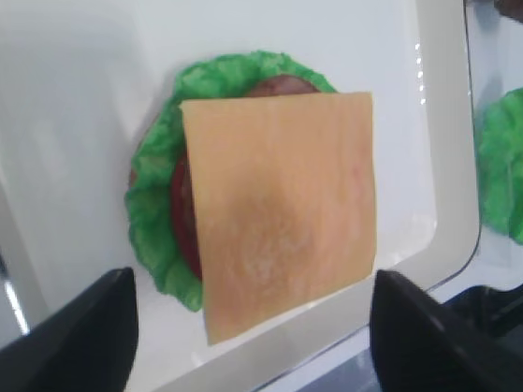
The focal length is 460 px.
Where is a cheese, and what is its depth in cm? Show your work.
Position in the image: (279, 212)
Edges: (275, 97), (299, 306)
Size in the image = √((299 - 275)² + (306 - 97)²) = 210 px
Real size ≈ 8.2 cm
Distance from the camera = focal length · real size / size in the image = 460 · 8.2 / 210 = 18.0 cm
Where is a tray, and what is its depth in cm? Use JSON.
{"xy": [55, 287], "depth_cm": 18.1}
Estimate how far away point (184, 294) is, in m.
0.187
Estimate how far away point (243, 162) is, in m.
0.157
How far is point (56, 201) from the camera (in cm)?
17.8
